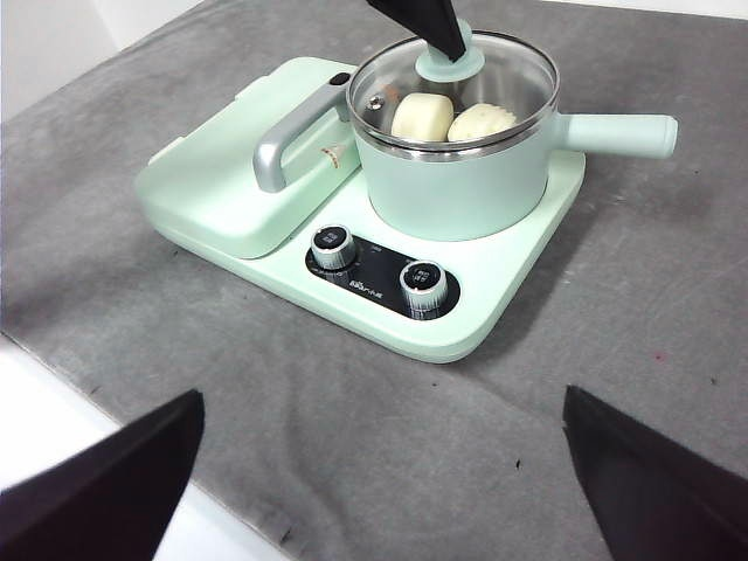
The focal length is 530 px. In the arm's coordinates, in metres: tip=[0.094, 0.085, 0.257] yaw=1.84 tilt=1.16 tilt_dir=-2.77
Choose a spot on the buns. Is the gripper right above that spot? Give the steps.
Buns: at (423, 118)
Where the gripper would land: below the image
Gap right in the image ≈ 0.009 m
Gap up in the image ≈ 0.315 m
Image right, in the arm's axes = (cos(yaw), sin(yaw)) = (cos(1.84), sin(1.84)) = (-0.266, 0.964)
Image up, in the arm's axes = (-sin(yaw), cos(yaw)) = (-0.964, -0.266)
Move = gap right × image right + gap up × image up = 0.009 × (-0.266, 0.964) + 0.315 × (-0.964, -0.266) = (-0.306, -0.075) m
Target = tip + move = (0.094, 0.085) + (-0.306, -0.075) = (-0.212, 0.010) m
Length of the move = √((-0.306)² + (-0.075)²) = 0.315 m
Lined up (within 0.02 m)? 0.315 ≥ 0.02, so no
